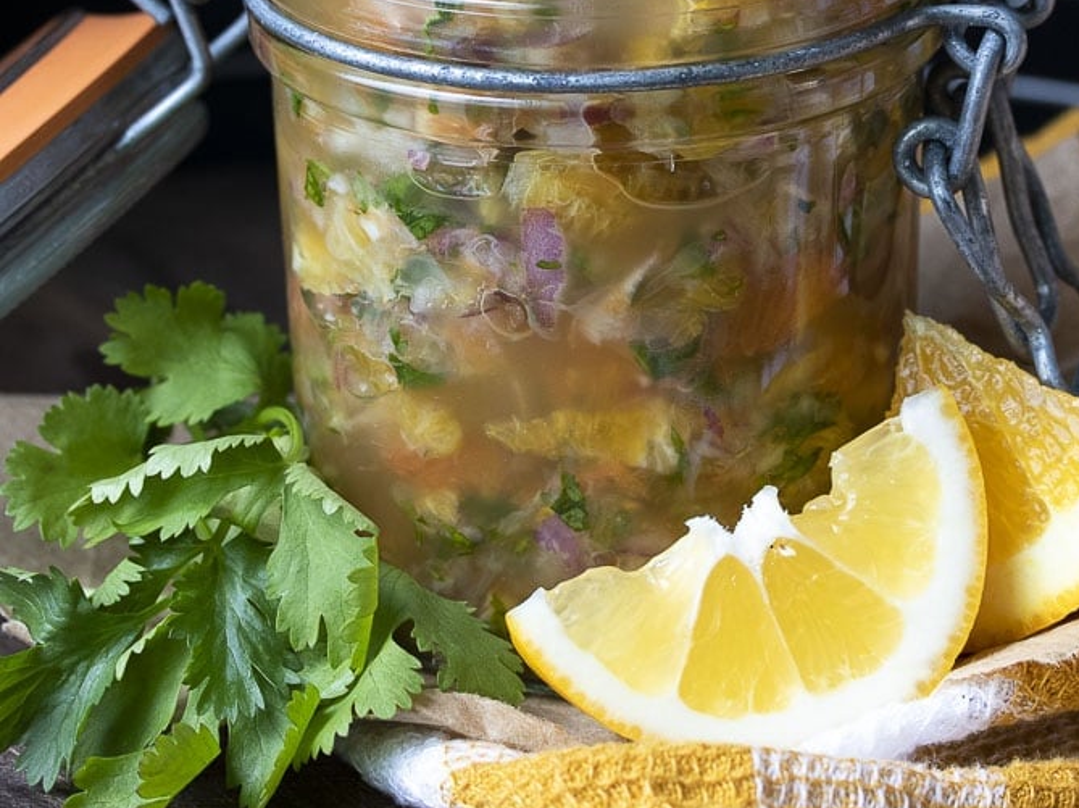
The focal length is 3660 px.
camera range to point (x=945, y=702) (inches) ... 20
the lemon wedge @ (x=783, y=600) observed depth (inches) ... 20
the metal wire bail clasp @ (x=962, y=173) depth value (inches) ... 21
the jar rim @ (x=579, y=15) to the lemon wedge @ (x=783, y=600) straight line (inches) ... 3
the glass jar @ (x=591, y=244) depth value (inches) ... 20
